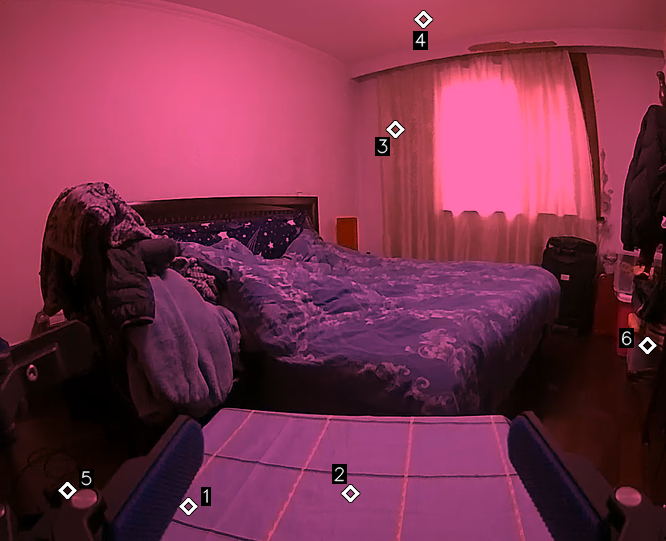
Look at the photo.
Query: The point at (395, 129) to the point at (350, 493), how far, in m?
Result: Measured in 3D, the distance from the point at (395, 129) to the point at (350, 493) is 3.70 meters.
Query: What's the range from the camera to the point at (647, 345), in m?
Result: In camera coordinates, the point at (647, 345) has a depth of 1.56 meters.
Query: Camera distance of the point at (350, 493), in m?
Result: The depth of the point at (350, 493) is 0.47 meters.
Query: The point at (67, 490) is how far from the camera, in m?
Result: The range from the camera to the point at (67, 490) is 1.00 meters.
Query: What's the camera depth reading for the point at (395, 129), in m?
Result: In this image, the depth of the point at (395, 129) is roughly 3.67 meters.
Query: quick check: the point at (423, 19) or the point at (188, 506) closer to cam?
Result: In the depth comparison of the point at (423, 19) and the point at (188, 506), the closer one is the point at (188, 506).
